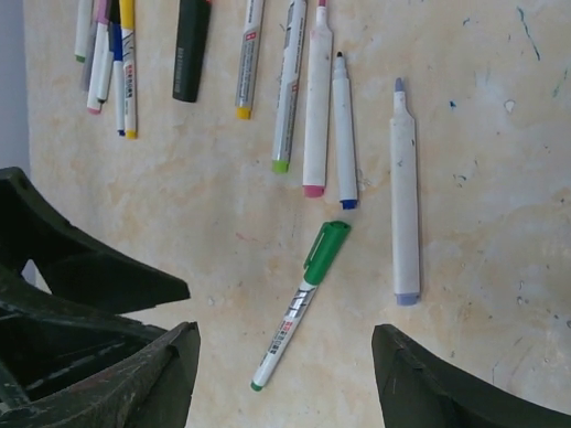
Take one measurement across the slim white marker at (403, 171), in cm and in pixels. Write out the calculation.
Actual span ≈ 11.1 cm
Endpoints: (401, 80), (407, 304)
Apparent span = √((407 − 401)² + (304 − 80)²) = 224 px
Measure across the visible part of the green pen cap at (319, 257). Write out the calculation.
Actual span ≈ 4.2 cm
Endpoints: (306, 282), (339, 222)
Apparent span = √((339 − 306)² + (282 − 222)²) = 68 px
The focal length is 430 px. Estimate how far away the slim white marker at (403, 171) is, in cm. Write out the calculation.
Depth = focal length × actual span / apparent span = 430 × 11.1 / 224 = 21.3 cm
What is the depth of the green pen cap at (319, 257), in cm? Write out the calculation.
Depth = focal length × actual span / apparent span = 430 × 4.2 / 68 = 26.6 cm
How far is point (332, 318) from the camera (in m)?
0.263
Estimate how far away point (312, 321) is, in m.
0.276
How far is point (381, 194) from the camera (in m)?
0.231
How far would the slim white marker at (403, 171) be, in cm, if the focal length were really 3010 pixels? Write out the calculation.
Depth = focal length × actual span / apparent span = 3010 × 11.1 / 224 = 149.2 cm
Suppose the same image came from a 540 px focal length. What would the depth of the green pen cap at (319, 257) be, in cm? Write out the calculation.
Depth = focal length × actual span / apparent span = 540 × 4.2 / 68 = 33.4 cm
